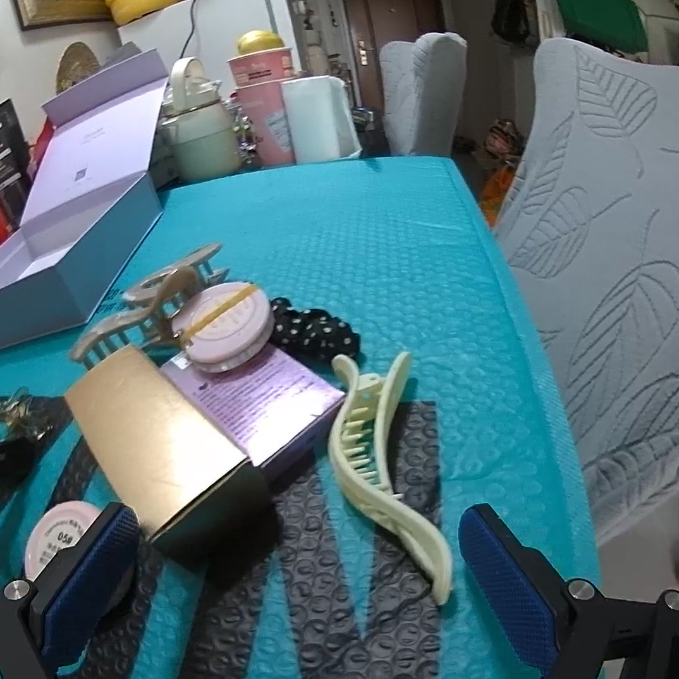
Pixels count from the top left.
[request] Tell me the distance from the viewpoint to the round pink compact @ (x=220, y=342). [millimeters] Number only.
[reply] 180
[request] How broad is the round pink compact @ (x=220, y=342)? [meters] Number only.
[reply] 0.048
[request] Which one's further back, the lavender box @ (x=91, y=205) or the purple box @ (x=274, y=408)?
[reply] lavender box
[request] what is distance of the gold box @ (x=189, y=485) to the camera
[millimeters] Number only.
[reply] 118
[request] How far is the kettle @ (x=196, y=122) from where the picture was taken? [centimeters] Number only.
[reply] 41.1
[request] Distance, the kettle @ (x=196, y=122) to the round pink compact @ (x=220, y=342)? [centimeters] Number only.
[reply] 41.4
